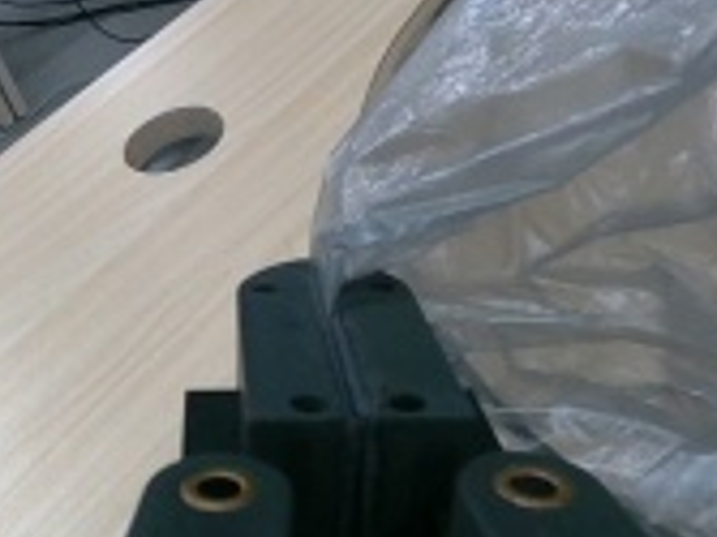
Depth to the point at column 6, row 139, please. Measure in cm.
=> Depth: 175.4 cm.
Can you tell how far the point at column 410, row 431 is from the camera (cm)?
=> The point at column 410, row 431 sits about 7.8 cm away.
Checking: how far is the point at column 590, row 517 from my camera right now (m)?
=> The point at column 590, row 517 sits about 0.068 m away.
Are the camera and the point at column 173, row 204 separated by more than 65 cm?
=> No
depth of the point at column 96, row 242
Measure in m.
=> 0.392 m.
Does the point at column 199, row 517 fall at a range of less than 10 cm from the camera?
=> Yes
